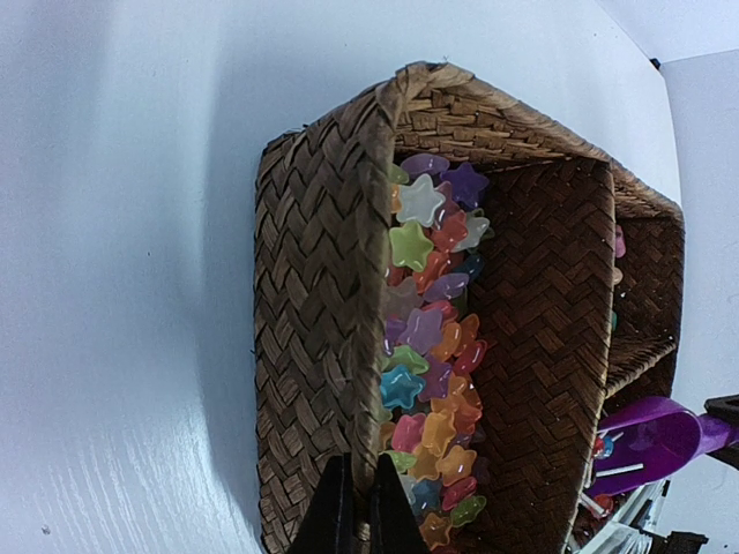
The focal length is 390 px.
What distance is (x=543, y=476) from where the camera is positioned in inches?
5.61

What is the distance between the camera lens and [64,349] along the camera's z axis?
10.1 centimetres

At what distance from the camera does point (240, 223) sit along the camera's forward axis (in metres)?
0.133

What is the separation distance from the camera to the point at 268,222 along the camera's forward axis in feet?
0.414

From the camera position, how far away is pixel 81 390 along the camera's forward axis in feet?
0.341

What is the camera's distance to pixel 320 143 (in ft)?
0.331

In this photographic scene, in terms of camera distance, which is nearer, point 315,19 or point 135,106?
point 135,106

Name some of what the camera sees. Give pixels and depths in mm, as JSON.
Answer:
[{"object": "woven basket", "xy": [313, 323], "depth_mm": 101}, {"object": "candies", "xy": [433, 369], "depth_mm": 154}]

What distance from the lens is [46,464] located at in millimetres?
95

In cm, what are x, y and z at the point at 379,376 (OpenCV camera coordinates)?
(0.4, 2.2, 7.9)

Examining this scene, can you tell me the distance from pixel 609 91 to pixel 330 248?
376 millimetres

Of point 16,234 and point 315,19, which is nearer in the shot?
point 16,234

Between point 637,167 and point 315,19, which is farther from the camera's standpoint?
point 637,167

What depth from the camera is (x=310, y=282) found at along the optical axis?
0.340ft

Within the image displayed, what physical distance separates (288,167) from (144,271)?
0.058 metres

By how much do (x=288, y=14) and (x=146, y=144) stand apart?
0.080 m

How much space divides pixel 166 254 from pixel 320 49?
102 millimetres

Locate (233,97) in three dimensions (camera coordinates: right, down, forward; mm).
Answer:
(-45, -62, 129)
